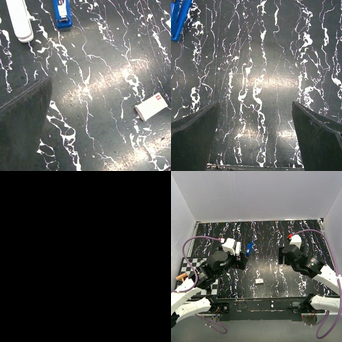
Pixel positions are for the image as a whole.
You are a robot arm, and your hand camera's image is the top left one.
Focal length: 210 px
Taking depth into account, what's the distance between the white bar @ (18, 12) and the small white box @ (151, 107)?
Approximately 305 mm.
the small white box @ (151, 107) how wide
It's about 30 mm across.
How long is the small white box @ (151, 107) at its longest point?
That's around 57 mm.
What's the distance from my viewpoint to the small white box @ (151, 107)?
The camera is 406 mm from the small white box @ (151, 107).
